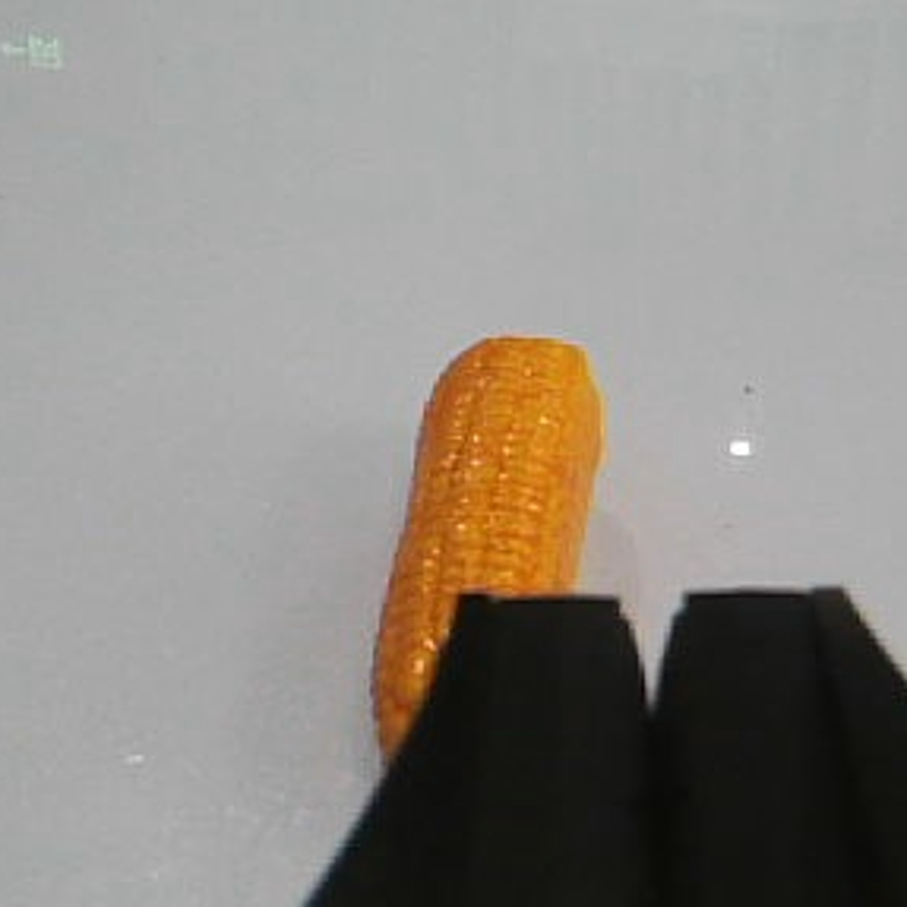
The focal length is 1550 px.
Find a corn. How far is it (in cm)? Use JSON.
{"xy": [507, 453], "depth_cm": 34.9}
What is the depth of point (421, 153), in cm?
58.8
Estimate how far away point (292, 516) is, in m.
0.395
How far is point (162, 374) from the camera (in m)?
0.451
